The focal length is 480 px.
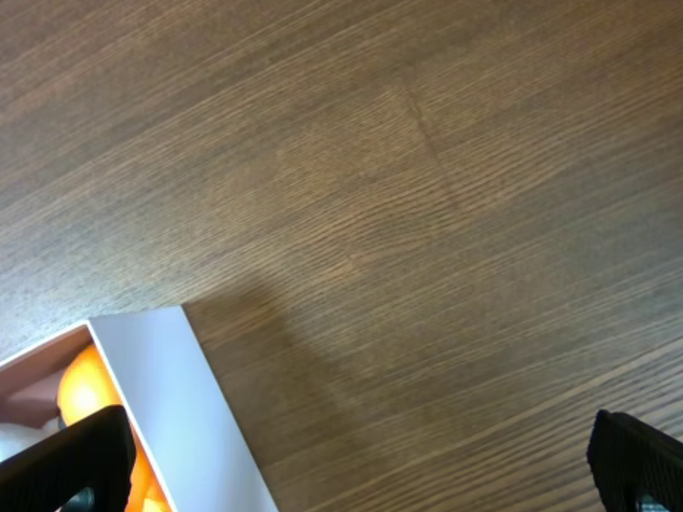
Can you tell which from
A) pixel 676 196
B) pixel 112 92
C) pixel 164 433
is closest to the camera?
pixel 164 433

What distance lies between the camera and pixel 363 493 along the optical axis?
0.982 ft

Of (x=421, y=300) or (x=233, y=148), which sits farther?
(x=233, y=148)

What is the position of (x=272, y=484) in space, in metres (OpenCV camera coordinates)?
(-0.044, 0.146, 0.309)

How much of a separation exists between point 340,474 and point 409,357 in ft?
0.282

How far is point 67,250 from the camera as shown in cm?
33.9

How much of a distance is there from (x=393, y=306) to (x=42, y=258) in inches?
9.61

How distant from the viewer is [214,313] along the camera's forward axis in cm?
32.0

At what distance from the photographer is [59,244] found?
1.117 ft

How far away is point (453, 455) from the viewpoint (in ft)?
0.955

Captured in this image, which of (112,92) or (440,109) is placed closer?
(440,109)

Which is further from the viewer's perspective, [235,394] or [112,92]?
[112,92]

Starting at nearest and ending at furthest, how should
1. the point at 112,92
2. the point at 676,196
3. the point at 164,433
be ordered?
1. the point at 164,433
2. the point at 676,196
3. the point at 112,92

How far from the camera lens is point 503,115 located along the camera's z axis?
0.295 meters

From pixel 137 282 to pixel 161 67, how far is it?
148mm

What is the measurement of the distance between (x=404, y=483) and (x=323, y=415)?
6.5 cm

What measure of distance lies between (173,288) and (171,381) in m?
0.076

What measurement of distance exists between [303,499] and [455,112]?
0.264m

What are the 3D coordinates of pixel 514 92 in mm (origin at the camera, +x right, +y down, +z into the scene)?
(109, -103, 295)

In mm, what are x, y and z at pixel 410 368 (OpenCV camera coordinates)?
(44, 70, 298)

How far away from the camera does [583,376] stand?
280 millimetres

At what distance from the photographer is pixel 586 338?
28.1cm

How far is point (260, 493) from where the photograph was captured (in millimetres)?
297
